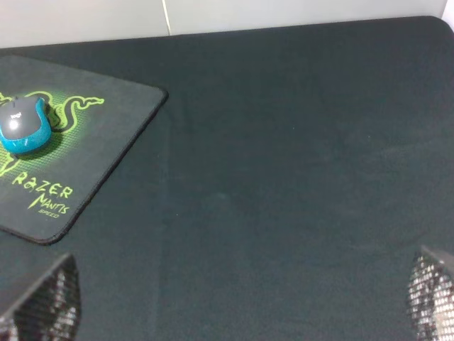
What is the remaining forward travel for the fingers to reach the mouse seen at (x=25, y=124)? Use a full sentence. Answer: The forward offset of the mouse seen at (x=25, y=124) from the gripper's fingertips along the tool axis is 14.4 inches.
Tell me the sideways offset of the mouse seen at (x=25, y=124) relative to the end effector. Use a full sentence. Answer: I need to move sideways to line up with the mouse seen at (x=25, y=124), and the move is 8.8 inches to the left.
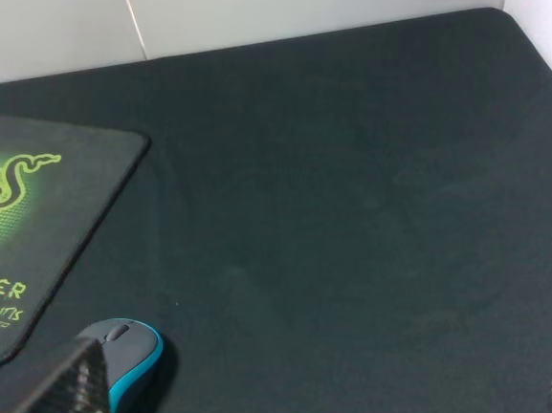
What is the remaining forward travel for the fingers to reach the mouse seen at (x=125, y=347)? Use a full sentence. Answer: The forward offset of the mouse seen at (x=125, y=347) from the gripper's fingertips along the tool axis is 8.7 inches.
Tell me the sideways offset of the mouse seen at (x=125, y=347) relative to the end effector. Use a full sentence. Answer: I need to move sideways to line up with the mouse seen at (x=125, y=347), and the move is 4.7 inches to the left.
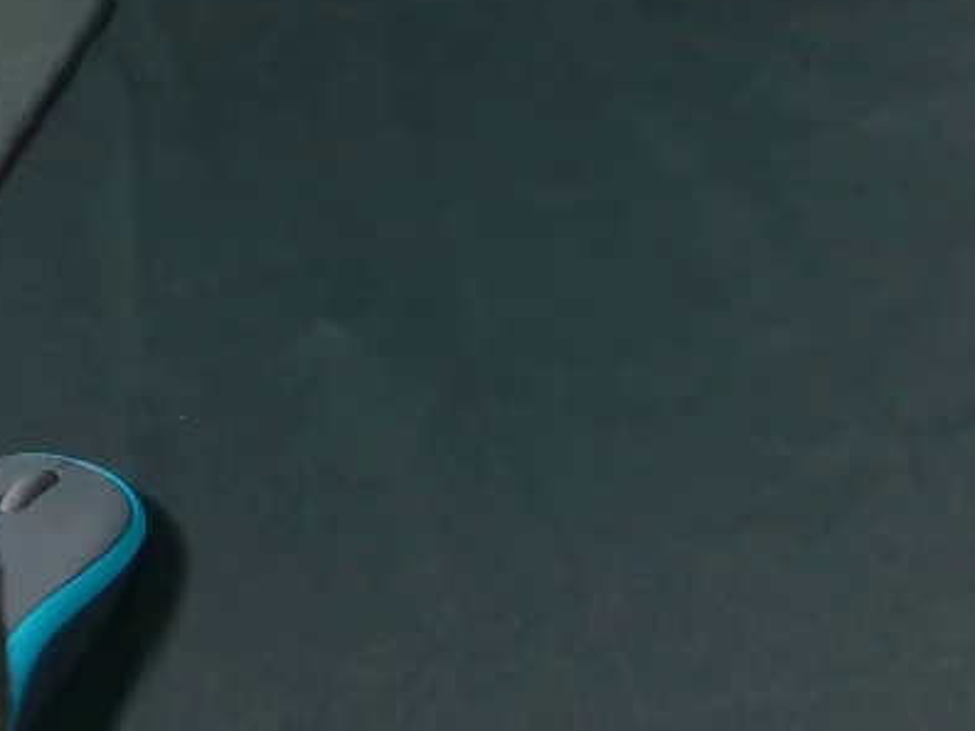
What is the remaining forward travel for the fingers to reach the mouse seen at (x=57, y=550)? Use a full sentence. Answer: The forward offset of the mouse seen at (x=57, y=550) from the gripper's fingertips along the tool axis is 8.5 inches.
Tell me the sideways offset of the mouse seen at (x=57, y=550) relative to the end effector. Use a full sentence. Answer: I need to move sideways to line up with the mouse seen at (x=57, y=550), and the move is 4.6 inches to the left.
